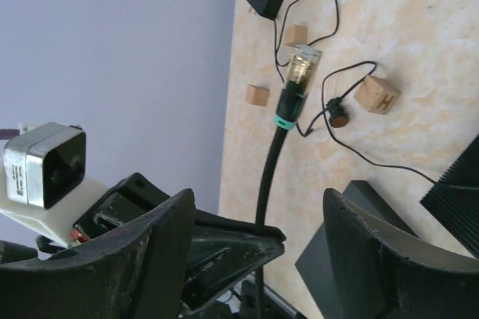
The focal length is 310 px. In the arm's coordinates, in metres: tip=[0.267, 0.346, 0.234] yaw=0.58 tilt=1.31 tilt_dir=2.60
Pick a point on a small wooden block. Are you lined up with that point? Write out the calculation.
Small wooden block: pixel (376, 95)
Going straight down, the gripper lands at: (459, 199)
Error right in the image ~ -0.066 m
Error up in the image ~ 0.109 m
Image right, in the arm's axes = (cos(yaw), sin(yaw)) = (cos(0.58), sin(0.58)) = (0.836, 0.548)
Image up, in the arm's axes = (-sin(yaw), cos(yaw)) = (-0.548, 0.836)
Move = error right * image right + error up * image up = -0.066 * (0.836, 0.548) + 0.109 * (-0.548, 0.836) = (-0.115, 0.055) m
Goal = tip + move = (0.267, 0.346) + (-0.115, 0.055) = (0.152, 0.401) m
Length of the move = sqrt((-0.115)**2 + 0.055**2) = 0.127 m
Lined up (within 0.02 m)? 0.127 >= 0.02, so no
